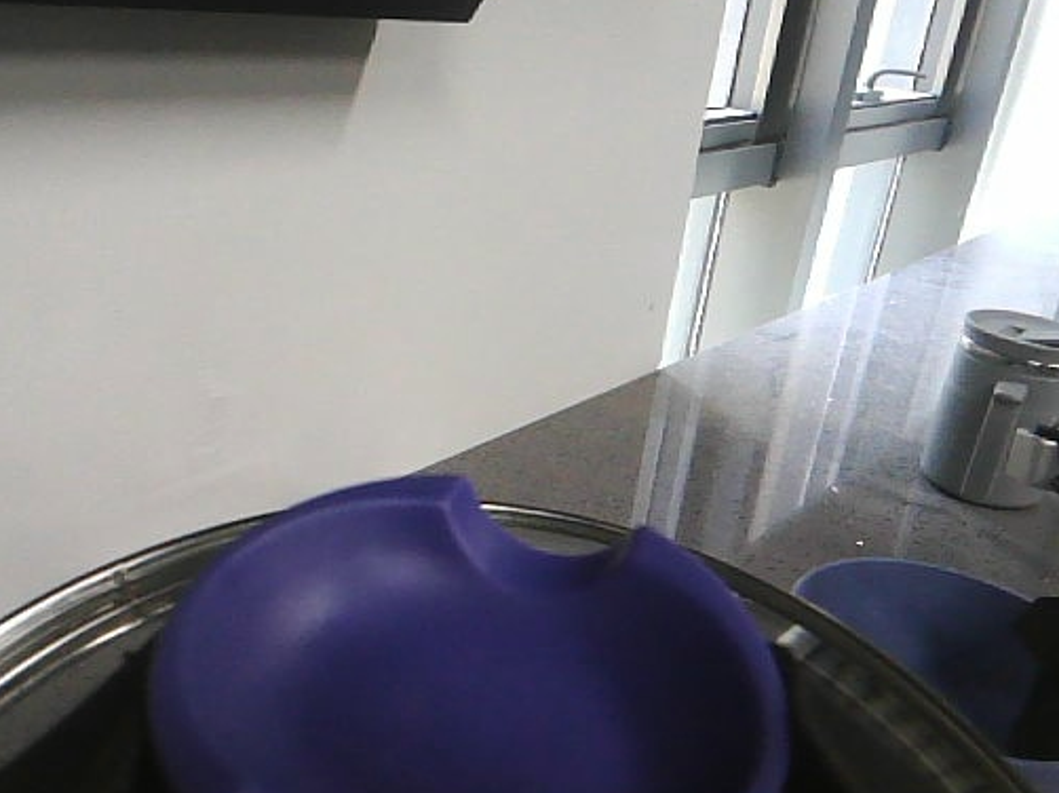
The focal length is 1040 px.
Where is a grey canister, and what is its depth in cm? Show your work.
Location: (1019, 370)
Edge pixels: (975, 500), (1035, 318)
Apparent size = √((1035 - 975)² + (500 - 318)²) = 192 px
Actual size ≈ 13.6 cm
Depth = focal length · actual size / apparent size = 1040 · 13.6 / 192 = 73.7 cm
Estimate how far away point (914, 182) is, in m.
2.163
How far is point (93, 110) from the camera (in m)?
0.432
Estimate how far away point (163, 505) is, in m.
0.540
